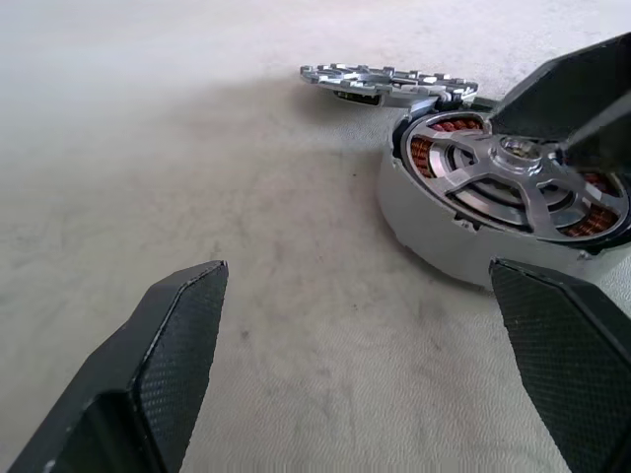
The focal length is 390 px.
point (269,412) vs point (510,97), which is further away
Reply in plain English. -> Of point (269,412) and point (510,97), the more remote from the camera is point (510,97).
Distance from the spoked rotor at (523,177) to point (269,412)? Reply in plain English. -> The distance from point (269,412) to the spoked rotor at (523,177) is 105 mm.
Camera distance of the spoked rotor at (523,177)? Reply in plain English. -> From where the picture was taken, the spoked rotor at (523,177) is about 126 mm away.
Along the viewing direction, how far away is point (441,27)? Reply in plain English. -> Point (441,27) sits 279 mm from the camera.
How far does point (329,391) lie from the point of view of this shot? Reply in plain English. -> Along the camera's viewing axis, point (329,391) is 91 mm out.
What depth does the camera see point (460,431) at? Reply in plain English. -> The camera's distance to point (460,431) comes out to 86 mm.
